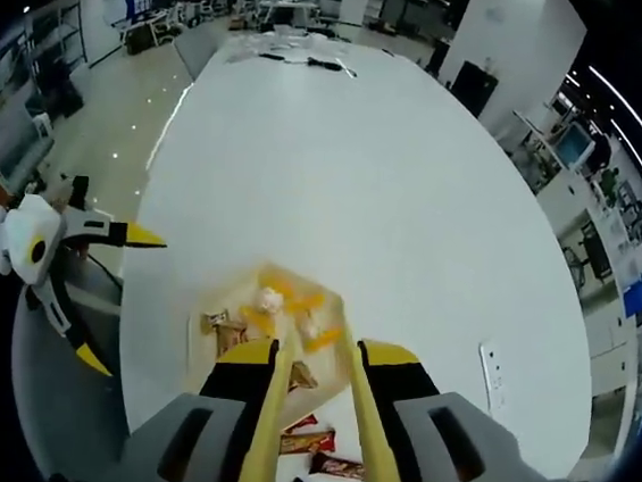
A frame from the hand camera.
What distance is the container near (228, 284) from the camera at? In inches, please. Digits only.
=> 11.8
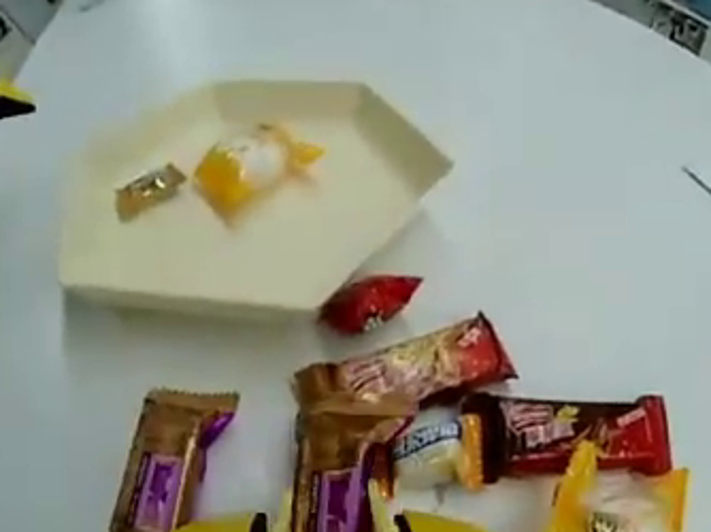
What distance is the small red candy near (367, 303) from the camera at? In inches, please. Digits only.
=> 7.1
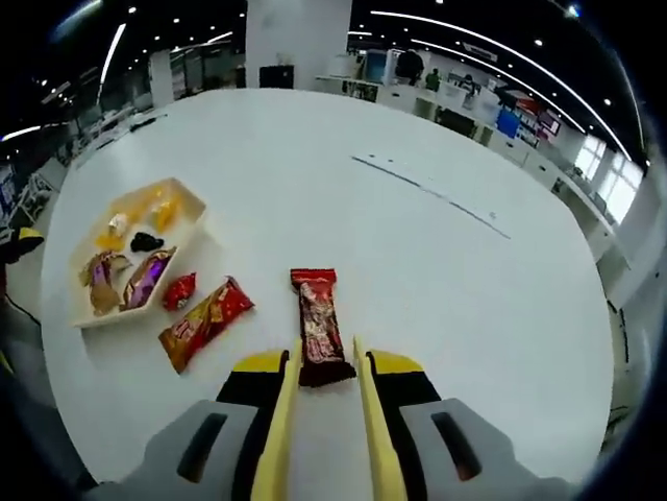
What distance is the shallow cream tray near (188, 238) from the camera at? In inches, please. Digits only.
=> 6.5
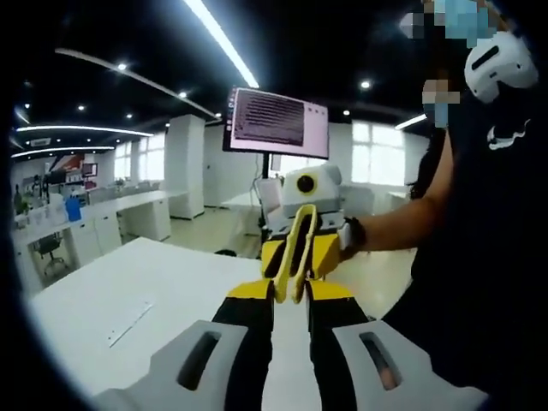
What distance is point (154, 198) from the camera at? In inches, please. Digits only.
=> 102.3
